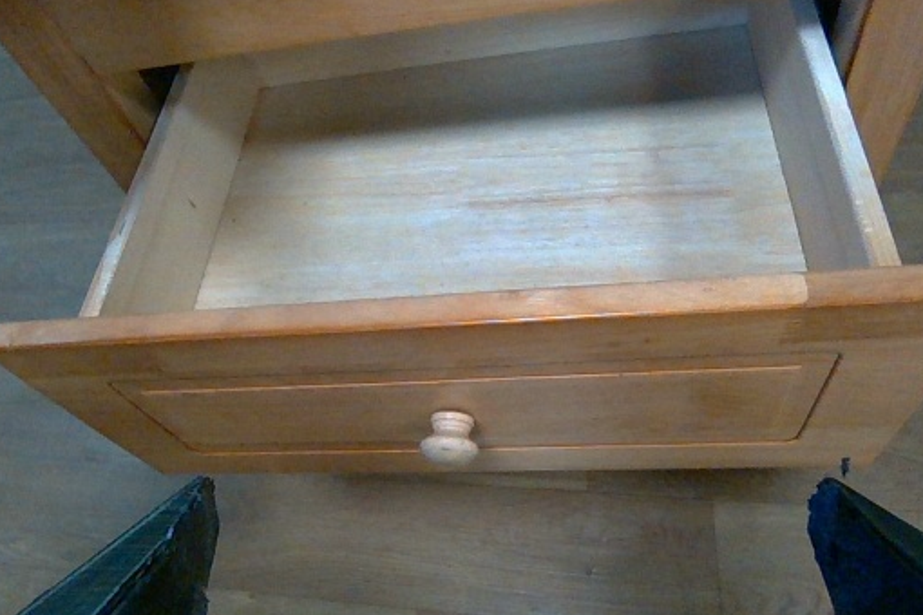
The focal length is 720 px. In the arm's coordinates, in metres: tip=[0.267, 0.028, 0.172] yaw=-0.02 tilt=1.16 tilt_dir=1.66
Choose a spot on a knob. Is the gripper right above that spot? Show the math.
Knob: at (449, 436)
Where the gripper would land: below the picture
Offset right in the picture ≈ -0.044 m
Offset up in the picture ≈ 0.100 m
Picture right, in the arm's axes = (cos(yaw), sin(yaw)) = (cos(-0.02), sin(-0.02)) = (1.000, -0.020)
Picture up, in the arm's axes = (-sin(yaw), cos(yaw)) = (0.020, 1.000)
Move = offset right × picture right + offset up × picture up = -0.044 × (1.000, -0.020) + 0.100 × (0.020, 1.000) = (-0.042, 0.101) m
New position = tip + move = (0.267, 0.028) + (-0.042, 0.101) = (0.225, 0.129) m
Length of the move = √((-0.042)² + 0.101²) = 0.109 m
Lined up (within 0.02 m)? 0.109 ≥ 0.02, so no
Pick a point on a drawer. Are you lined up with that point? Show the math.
Drawer: at (476, 312)
Where the gripper would land: below the picture
Offset right in the picture ≈ -0.019 m
Offset up in the picture ≈ 0.109 m
Picture right, in the arm's axes = (cos(yaw), sin(yaw)) = (cos(-0.02), sin(-0.02)) = (1.000, -0.020)
Picture up, in the arm's axes = (-sin(yaw), cos(yaw)) = (0.020, 1.000)
Move = offset right × picture right + offset up × picture up = -0.019 × (1.000, -0.020) + 0.109 × (0.020, 1.000) = (-0.017, 0.109) m
New position = tip + move = (0.267, 0.028) + (-0.017, 0.109) = (0.250, 0.137) m
Length of the move = √((-0.017)² + 0.109²) = 0.110 m
Lined up (within 0.02 m)? 0.110 ≥ 0.02, so no
